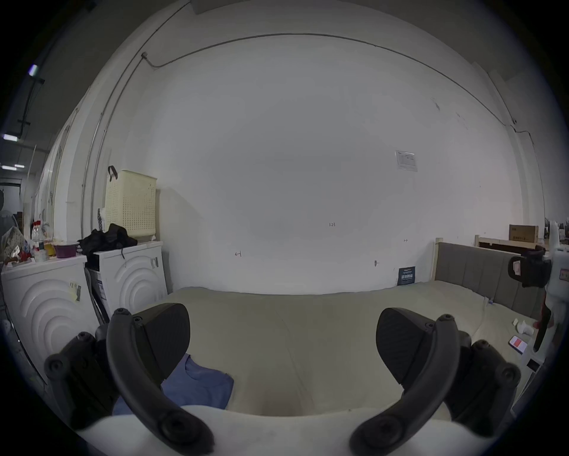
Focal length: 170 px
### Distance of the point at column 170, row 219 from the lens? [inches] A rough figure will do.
46 inches or so.

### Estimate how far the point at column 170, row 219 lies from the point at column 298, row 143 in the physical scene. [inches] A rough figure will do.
46 inches

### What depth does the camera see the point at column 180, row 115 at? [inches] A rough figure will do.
It's roughly 44 inches from the lens.

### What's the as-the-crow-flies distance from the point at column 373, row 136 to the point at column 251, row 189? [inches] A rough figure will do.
About 40 inches, straight-line.

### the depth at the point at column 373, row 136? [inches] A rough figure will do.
That's 42 inches.

